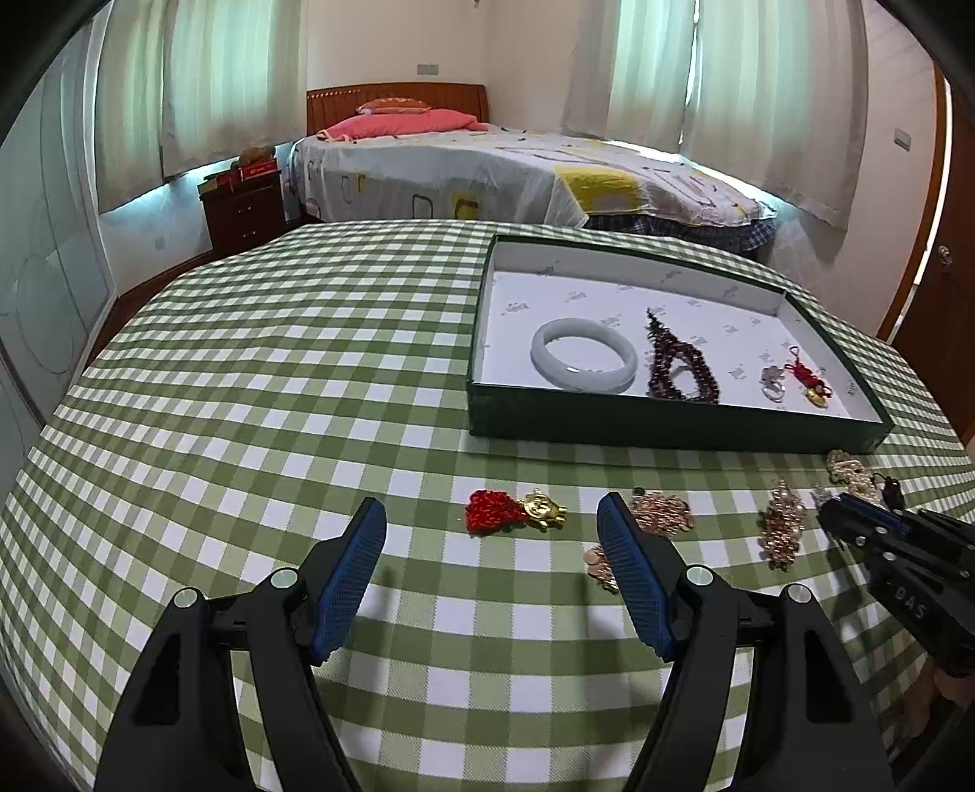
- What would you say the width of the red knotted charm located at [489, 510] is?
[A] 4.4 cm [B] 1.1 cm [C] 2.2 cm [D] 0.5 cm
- C
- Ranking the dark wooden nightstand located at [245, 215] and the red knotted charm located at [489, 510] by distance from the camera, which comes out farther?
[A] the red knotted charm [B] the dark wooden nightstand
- B
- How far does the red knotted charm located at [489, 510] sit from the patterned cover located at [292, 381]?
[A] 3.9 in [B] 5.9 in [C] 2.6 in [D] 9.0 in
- B
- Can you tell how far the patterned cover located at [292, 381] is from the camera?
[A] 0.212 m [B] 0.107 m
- A
